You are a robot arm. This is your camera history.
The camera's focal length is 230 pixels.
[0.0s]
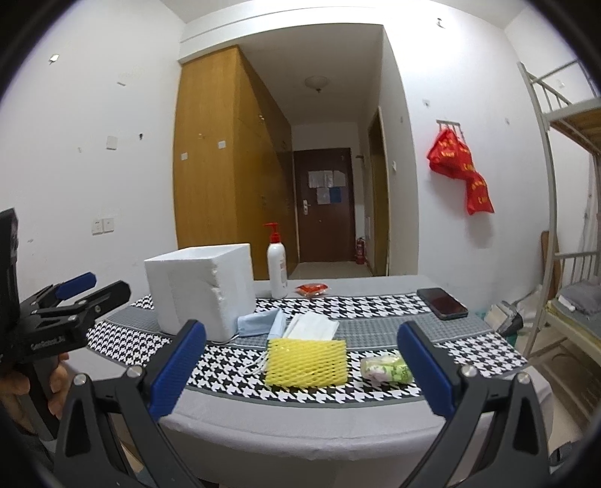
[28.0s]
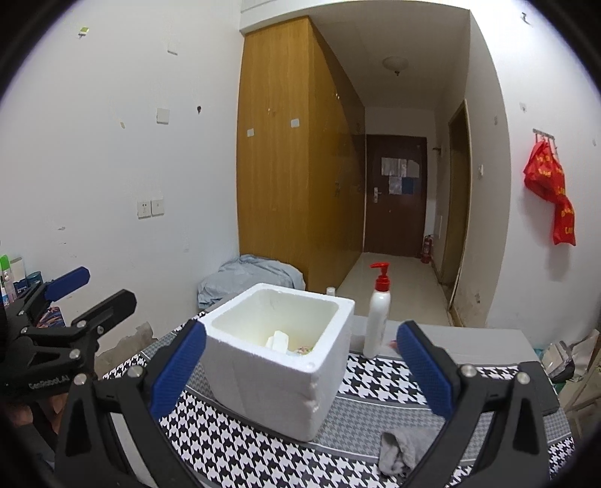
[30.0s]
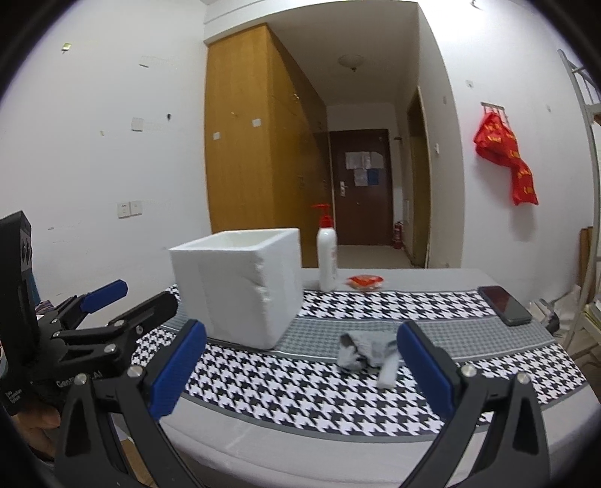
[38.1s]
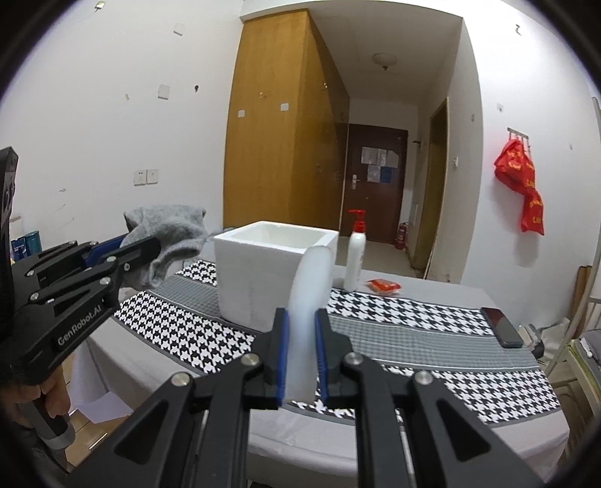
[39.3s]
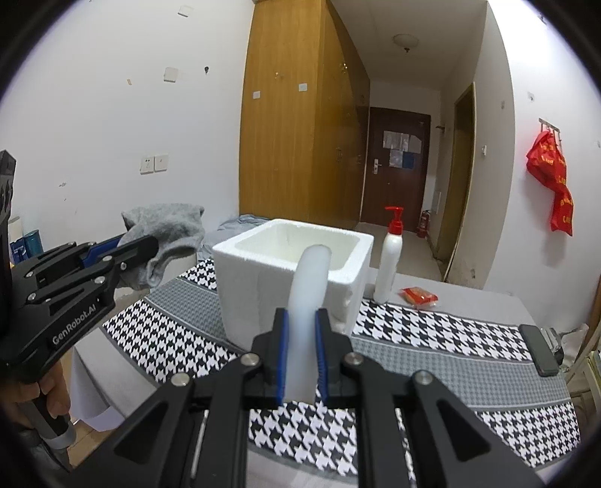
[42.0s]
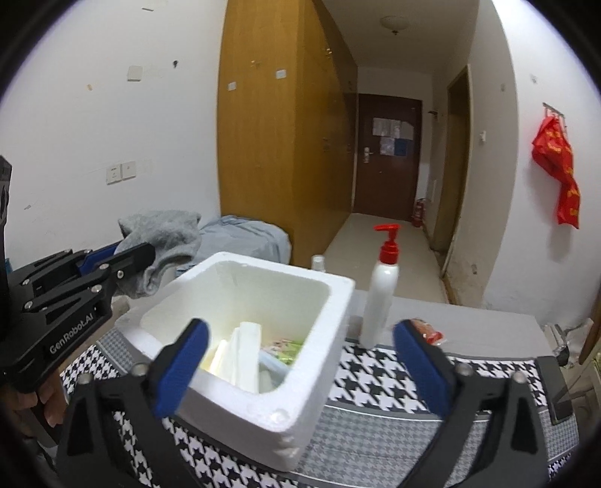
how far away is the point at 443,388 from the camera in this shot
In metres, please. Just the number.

0.062

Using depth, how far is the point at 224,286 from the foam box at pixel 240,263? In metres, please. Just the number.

0.042

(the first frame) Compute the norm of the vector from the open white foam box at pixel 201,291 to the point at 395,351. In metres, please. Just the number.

0.342

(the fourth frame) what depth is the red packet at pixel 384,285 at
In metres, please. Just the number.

0.547

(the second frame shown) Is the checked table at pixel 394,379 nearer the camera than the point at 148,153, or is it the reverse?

checked table at pixel 394,379

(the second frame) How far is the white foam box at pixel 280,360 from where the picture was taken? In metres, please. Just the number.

0.216

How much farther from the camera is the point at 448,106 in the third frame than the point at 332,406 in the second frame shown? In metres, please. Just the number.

0.744

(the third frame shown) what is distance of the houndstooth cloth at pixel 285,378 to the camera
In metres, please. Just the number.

0.271

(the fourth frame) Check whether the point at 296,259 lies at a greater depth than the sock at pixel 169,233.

Yes

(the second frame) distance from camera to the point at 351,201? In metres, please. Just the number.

2.711

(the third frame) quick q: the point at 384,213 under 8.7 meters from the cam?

Yes

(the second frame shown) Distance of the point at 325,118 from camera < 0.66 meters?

No

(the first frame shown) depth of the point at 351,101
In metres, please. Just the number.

2.743

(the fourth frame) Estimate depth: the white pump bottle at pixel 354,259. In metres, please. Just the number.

0.529

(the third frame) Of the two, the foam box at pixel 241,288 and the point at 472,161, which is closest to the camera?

foam box at pixel 241,288

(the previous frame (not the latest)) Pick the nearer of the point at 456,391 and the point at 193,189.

point at 456,391

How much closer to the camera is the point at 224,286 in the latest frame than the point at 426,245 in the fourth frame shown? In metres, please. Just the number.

2.348

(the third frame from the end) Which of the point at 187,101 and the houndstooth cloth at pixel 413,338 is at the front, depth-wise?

houndstooth cloth at pixel 413,338

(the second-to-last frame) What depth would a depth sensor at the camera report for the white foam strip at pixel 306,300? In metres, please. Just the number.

0.126

